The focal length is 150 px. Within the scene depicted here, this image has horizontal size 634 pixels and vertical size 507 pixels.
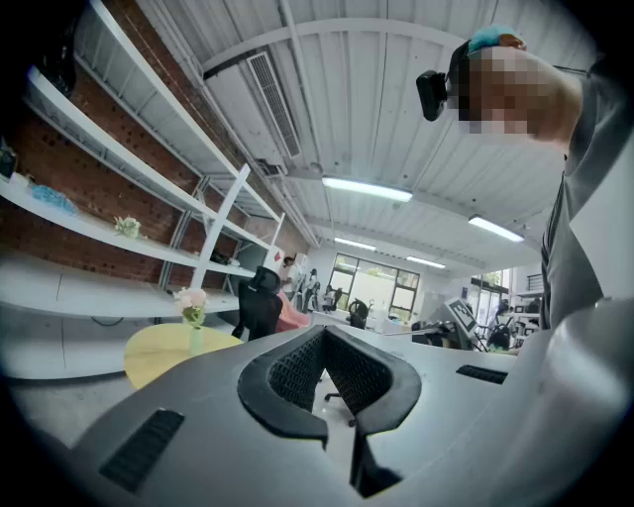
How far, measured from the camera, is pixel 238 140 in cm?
145.9

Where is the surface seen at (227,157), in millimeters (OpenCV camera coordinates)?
(-1198, -1232, 1564)

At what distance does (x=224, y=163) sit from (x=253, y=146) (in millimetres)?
935

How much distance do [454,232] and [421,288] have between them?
3145 mm

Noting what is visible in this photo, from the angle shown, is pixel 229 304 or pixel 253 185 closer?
pixel 229 304

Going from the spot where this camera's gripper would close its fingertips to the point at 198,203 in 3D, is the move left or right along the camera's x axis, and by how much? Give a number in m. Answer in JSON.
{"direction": "left", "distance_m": 0.902}

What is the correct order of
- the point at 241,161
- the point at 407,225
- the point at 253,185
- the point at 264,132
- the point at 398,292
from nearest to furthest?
the point at 264,132 → the point at 241,161 → the point at 253,185 → the point at 407,225 → the point at 398,292

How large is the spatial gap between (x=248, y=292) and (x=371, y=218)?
117.15 inches

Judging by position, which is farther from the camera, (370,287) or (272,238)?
(370,287)

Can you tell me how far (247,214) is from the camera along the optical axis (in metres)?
2.213

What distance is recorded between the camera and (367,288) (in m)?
5.341

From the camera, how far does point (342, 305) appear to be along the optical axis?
210.78 inches

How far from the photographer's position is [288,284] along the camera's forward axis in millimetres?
3227

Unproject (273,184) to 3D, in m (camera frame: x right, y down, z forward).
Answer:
(-0.774, -1.150, 2.327)

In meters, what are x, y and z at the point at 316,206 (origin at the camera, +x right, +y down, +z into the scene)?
(-0.087, -1.127, 3.520)

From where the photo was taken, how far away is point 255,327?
106.7cm

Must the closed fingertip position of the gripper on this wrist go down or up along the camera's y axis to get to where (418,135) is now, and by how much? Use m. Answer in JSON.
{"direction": "up", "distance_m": 1.322}

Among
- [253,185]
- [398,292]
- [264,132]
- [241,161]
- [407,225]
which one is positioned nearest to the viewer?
[264,132]

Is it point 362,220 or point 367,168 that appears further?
point 362,220

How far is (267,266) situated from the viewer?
2.184 meters

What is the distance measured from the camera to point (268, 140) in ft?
4.903

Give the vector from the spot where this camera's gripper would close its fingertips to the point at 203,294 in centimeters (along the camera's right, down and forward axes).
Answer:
(-46.0, 10.8, 37.6)

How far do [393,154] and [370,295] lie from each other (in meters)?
4.739

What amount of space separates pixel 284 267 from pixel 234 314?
1573mm

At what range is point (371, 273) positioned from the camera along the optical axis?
541.9 cm

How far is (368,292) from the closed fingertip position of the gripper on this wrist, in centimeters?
566.4

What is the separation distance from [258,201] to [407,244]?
369.2 cm
